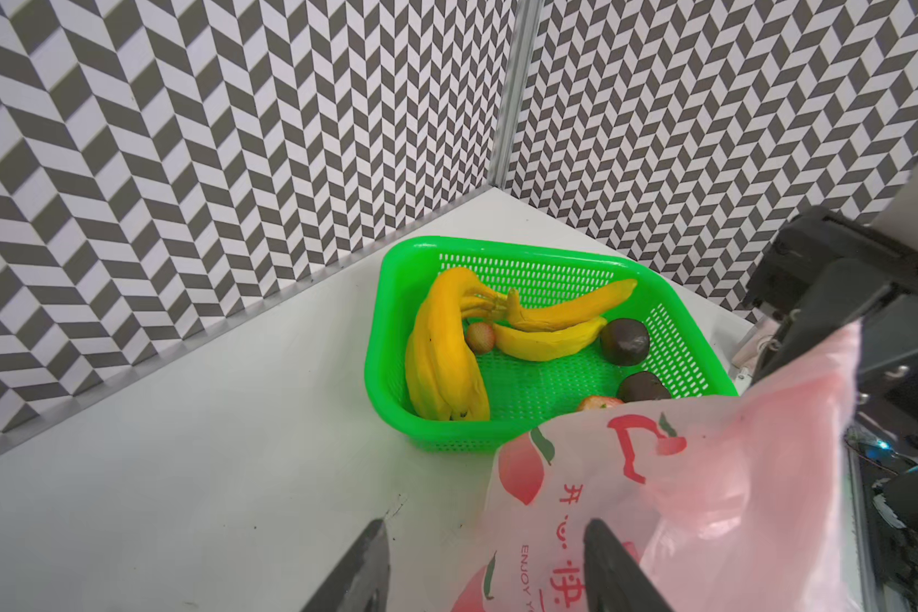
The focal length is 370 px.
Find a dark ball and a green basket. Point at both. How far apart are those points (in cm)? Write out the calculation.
Dark ball: at (626, 337), depth ≈ 47.5 cm
Green basket: at (534, 392), depth ≈ 45.3 cm
Gap across the image ≈ 13.5 cm
Depth gap = 47.5 - 45.3 = 2.2 cm
Straight-line distance = √(gap across the image² + depth gap²) = √(13.5² + 2.2²) = 13.7 cm
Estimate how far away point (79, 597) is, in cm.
26.9
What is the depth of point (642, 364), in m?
0.500
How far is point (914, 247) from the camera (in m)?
0.159
